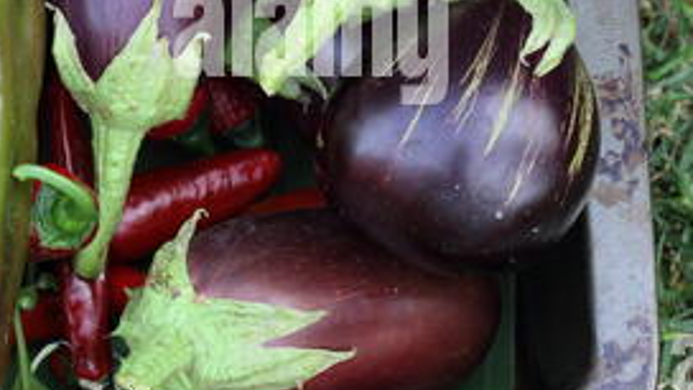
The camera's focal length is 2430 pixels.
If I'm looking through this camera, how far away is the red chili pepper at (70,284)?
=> Roughly 90.5 cm
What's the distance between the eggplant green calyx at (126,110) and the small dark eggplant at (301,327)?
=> Roughly 9.9 cm
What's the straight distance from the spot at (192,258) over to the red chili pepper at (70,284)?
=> Roughly 5.7 cm
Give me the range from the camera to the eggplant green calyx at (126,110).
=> Roughly 86.0 cm
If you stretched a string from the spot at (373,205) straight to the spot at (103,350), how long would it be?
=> Roughly 12.6 cm
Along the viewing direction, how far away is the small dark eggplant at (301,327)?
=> Roughly 86.4 cm
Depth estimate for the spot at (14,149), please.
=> Roughly 86.3 cm
